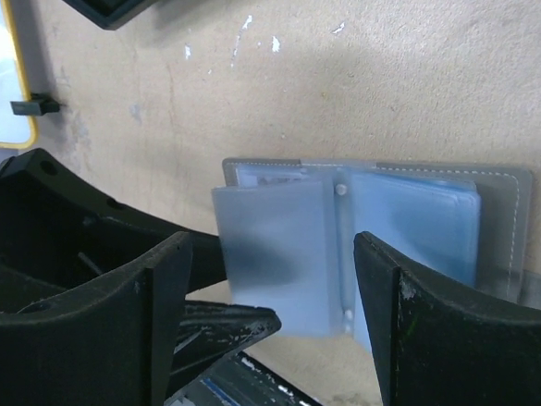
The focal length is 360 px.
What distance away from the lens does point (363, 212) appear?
0.165m

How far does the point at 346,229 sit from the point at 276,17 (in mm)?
110

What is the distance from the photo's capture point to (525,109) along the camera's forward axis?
12.4cm

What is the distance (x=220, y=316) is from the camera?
15.1cm

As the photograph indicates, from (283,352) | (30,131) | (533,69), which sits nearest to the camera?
(533,69)

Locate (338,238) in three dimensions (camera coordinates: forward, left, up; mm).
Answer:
(180, -34, -17)

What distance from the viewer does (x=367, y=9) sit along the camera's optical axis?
5.83 inches

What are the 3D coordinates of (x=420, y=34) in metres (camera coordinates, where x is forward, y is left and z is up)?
(0.138, -0.058, 0.065)

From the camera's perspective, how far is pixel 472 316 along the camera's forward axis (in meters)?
0.065

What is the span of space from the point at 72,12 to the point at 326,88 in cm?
25.6

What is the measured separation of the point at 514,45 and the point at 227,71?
142 millimetres

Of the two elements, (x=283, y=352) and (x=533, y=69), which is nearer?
(x=533, y=69)

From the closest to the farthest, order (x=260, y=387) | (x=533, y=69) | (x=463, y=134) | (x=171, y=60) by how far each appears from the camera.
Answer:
(x=533, y=69) → (x=463, y=134) → (x=171, y=60) → (x=260, y=387)

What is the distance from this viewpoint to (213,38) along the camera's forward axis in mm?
209

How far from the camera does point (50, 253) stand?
0.158 m

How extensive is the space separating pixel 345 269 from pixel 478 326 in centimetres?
12.8

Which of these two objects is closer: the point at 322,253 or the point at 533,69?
the point at 533,69

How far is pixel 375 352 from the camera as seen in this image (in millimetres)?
123

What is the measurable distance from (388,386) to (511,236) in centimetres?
7.9

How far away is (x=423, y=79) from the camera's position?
14.3 centimetres

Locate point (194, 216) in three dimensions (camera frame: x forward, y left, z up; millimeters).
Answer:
(280, 58, -11)

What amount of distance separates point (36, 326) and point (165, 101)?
225 mm

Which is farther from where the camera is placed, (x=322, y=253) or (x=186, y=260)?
(x=322, y=253)
